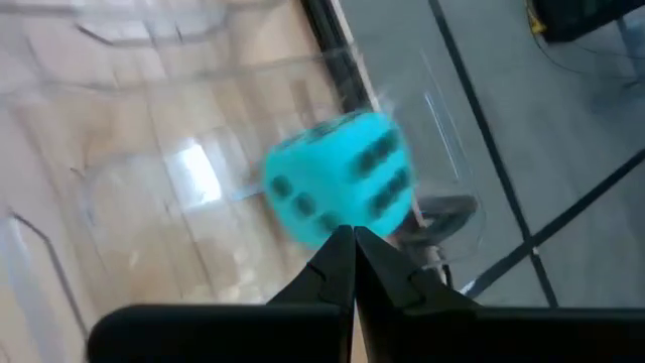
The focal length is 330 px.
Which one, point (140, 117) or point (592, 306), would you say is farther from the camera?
point (592, 306)

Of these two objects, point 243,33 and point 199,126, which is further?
point 243,33

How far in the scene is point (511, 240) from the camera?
178.5cm

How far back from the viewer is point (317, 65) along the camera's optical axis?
0.327 meters

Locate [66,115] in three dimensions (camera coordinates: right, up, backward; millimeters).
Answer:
(-181, 47, -228)

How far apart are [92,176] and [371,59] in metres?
0.270

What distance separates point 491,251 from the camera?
170.3 centimetres

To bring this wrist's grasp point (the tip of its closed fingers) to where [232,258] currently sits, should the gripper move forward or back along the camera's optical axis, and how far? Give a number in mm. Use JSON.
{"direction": "forward", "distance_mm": 152}

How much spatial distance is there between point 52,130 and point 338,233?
23.3 cm

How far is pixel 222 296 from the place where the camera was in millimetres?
254

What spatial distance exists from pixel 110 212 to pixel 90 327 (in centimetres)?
7.6

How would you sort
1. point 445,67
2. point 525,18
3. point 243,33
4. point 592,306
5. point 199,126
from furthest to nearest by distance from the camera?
point 525,18
point 592,306
point 445,67
point 243,33
point 199,126

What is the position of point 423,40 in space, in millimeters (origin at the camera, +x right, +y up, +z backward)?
(550, 774, -1779)

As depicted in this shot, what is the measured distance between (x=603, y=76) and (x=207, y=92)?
335.7 cm

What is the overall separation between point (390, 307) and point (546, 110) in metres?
2.621

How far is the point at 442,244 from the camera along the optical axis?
30.2cm

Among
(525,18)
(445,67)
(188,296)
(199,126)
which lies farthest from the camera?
(525,18)

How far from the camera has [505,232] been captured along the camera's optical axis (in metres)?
1.777

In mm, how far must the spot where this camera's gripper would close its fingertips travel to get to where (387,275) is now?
39

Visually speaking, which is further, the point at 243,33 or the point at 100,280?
the point at 243,33

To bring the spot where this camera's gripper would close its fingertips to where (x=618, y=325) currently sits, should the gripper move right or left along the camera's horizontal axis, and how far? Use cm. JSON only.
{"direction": "right", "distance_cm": 2.1}

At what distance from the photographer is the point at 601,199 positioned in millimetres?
2256

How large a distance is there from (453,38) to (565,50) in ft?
3.842

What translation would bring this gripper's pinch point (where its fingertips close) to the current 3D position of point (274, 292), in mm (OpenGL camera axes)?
(-51, -74, -163)

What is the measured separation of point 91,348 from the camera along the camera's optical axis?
0.036 m

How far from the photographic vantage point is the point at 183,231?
0.249 m

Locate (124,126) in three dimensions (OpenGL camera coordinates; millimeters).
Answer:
(-149, 42, -243)
